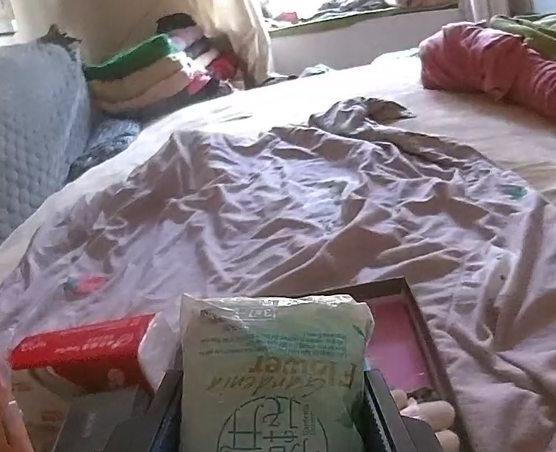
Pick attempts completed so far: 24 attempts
Query: What distance is pixel column 224, row 54 from the camera at (m)? Format: JSON
Result: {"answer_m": 2.560}
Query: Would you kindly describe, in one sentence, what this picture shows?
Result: The picture shows a soft packet with printed lettering held by dark gripper jaws, with a red and white package and a shallow box nearby, on a bed covered by a wrinkled sheet with folded textiles in the background.
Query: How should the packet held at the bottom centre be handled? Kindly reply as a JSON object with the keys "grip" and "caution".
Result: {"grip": "Hold it gently by both sides with even pressure.", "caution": "Avoid squeezing hard or puncturing the thin plastic wrapping."}
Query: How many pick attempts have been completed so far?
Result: A total of 24 attempts have been completed so far.
Query: Give an estimate of the distance between pixel column 444, row 73 and the green tissue pack at column 272, row 435. Measure in m. Format: JSON
Result: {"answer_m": 1.214}
Query: Verify: pixel column 394, row 28 has smaller depth from the camera than the green tissue pack at column 272, row 435. Format: JSON
Result: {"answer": false}
Query: What is the distance between the camera and pixel column 239, row 361 (m)? Format: JSON
Result: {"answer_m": 0.096}
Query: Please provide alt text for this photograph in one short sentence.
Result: A gripper holds a printed plastic packet above a bed with a rumpled sheet.
